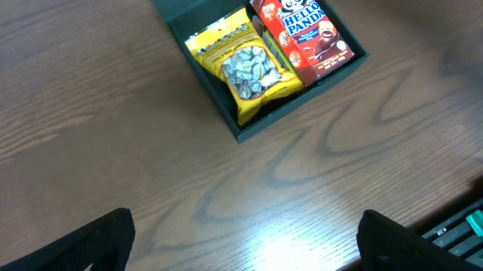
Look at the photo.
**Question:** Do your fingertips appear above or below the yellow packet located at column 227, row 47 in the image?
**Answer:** Below.

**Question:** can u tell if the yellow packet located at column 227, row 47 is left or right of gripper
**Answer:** Left.

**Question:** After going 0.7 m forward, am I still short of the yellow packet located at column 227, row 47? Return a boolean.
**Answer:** False

